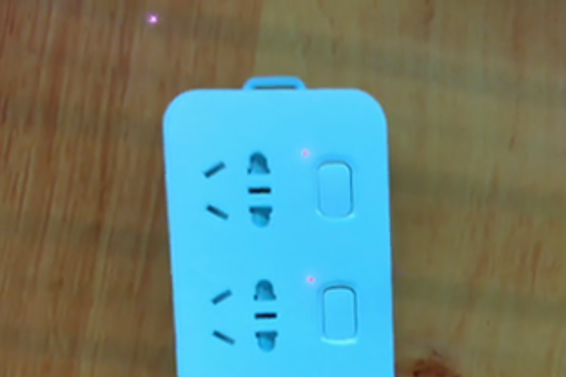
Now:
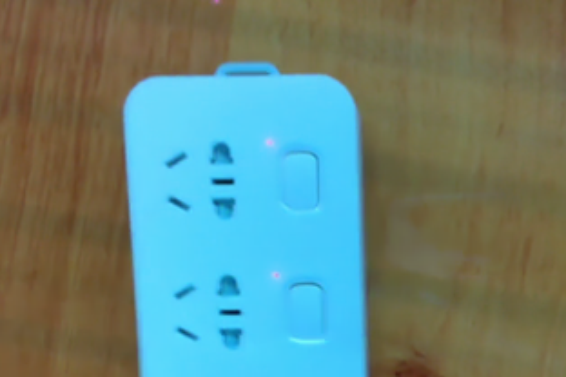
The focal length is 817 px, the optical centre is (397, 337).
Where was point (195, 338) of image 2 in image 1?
[230, 341]
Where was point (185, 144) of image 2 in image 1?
[224, 154]
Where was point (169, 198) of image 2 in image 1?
[207, 207]
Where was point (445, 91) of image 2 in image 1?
[459, 104]
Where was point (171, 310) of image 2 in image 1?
[208, 315]
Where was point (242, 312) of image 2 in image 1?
[277, 315]
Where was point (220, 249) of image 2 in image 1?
[256, 255]
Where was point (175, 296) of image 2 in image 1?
[211, 301]
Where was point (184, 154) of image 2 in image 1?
[222, 164]
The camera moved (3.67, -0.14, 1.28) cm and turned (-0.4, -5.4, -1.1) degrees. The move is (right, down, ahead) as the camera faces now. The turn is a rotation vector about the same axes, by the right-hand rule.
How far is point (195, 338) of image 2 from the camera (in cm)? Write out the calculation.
Same point in image 1: (230, 341)
Lens distortion: small
Without the rotation = (230, 341) rotated by (0.4, 5.4, 1.1) degrees = (309, 333)
Shift in x = 309 - 195 = 114 px
Pixels from centre = 309 - 397 = -88 px
Depth = (focal length * move right - pixels from centre * move ahead) / shift = (817 * 3.67 - (-88) * 1.28) / 114 = (2998.39 - (-112.64)) / 114 = 3111.03 / 114 = 27.3 cm
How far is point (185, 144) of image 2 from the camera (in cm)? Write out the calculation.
Same point in image 1: (224, 154)
Lens distortion: small
Without the rotation = (224, 154) rotated by (0.4, 5.4, 1.1) degrees = (306, 148)
Shift in x = 306 - 185 = 121 px
Pixels from centre = 306 - 397 = -91 px
Depth = (focal length * move right - pixels from centre * move ahead) / shift = (817 * 3.67 - (-91) * 1.28) / 121 = (2998.39 - (-116.48)) / 121 = 3114.87 / 121 = 25.7 cm
